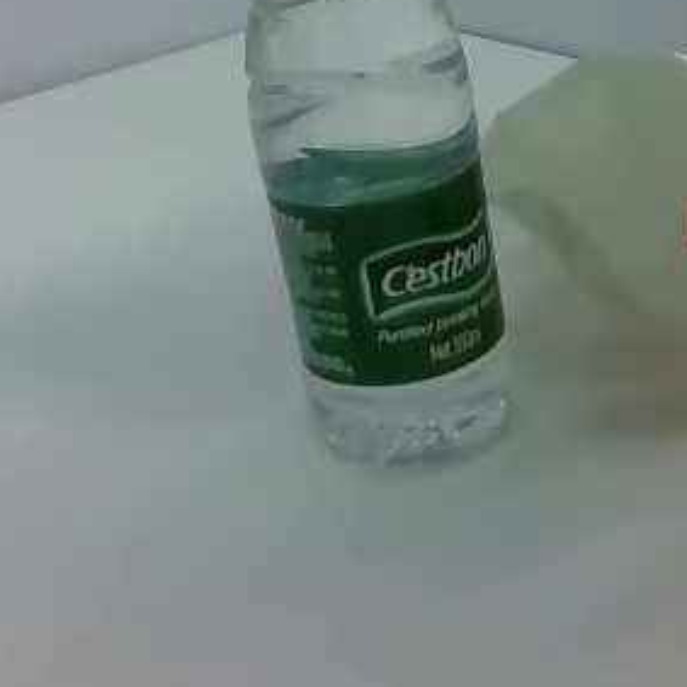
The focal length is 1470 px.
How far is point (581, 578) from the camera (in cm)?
36.1
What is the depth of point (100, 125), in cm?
79.8
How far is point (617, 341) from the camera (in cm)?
47.2
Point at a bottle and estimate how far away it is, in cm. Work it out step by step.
Pixel: (360, 76)
Edges: (270, 195), (479, 162)
Apparent size = sqrt((479 - 270)^2 + (195 - 162)^2) = 212 px
Real size: about 5.7 cm
Depth = focal length * real size / apparent size = 1470 * 5.7 / 212 = 39.5 cm
